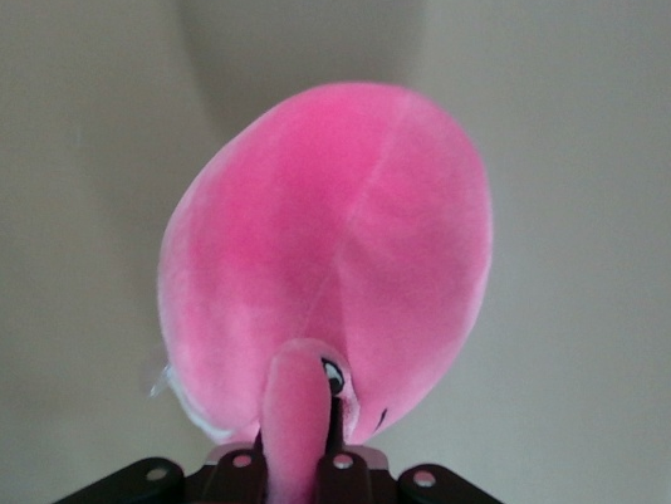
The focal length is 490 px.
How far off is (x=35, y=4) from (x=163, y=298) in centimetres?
28.4

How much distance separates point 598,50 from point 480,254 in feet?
0.714

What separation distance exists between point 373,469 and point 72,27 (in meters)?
0.356

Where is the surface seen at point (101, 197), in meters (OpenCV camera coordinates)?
(-0.196, -0.045, 0.407)

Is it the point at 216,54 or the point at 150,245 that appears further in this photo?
the point at 150,245

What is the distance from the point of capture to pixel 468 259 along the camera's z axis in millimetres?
175

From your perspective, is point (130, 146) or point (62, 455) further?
point (62, 455)

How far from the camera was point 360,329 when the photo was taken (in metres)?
0.162

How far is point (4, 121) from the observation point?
38.0cm

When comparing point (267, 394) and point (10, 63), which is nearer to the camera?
point (267, 394)

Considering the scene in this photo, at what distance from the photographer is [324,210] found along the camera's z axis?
0.167m

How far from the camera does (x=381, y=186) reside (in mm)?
170

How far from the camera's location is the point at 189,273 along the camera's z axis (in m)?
0.166

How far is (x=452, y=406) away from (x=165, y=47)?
0.412 meters

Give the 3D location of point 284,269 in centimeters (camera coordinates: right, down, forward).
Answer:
(-1.7, 0.6, 16.0)

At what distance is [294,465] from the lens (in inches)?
4.71

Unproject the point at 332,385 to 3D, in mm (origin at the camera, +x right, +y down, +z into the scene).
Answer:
(-1, 40, 147)

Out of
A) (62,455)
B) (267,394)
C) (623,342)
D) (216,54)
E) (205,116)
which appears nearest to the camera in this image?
(267,394)

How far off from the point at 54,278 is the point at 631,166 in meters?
0.498

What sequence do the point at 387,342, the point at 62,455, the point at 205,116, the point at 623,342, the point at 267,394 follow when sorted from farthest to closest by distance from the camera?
the point at 62,455 > the point at 623,342 > the point at 205,116 > the point at 387,342 > the point at 267,394

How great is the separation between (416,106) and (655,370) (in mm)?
405

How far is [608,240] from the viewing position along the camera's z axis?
37.8 centimetres

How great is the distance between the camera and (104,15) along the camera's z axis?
0.332 meters
